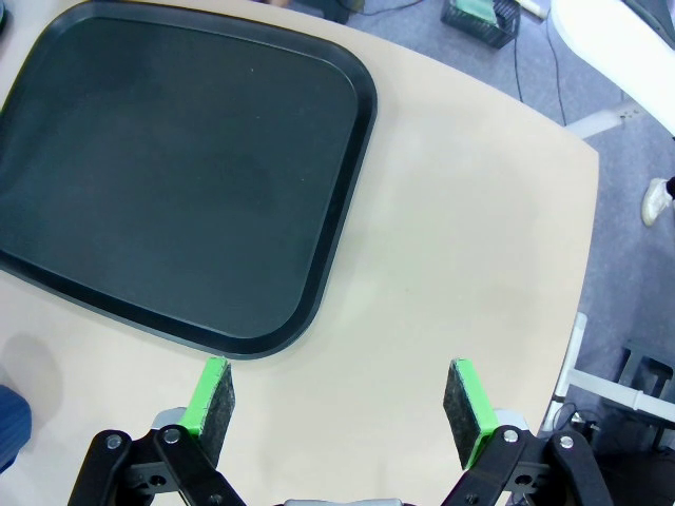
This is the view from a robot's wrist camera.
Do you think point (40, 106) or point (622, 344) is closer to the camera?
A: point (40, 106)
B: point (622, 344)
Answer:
A
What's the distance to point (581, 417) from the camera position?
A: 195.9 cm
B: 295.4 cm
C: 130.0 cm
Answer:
C
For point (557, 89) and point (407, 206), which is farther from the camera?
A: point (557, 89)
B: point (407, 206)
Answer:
A
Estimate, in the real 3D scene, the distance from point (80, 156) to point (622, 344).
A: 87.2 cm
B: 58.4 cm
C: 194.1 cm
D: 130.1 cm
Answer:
C
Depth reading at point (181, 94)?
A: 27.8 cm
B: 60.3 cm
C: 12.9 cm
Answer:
A
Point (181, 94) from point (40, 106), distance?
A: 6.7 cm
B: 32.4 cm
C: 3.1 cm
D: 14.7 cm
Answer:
D
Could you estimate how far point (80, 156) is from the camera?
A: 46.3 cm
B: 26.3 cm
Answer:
B
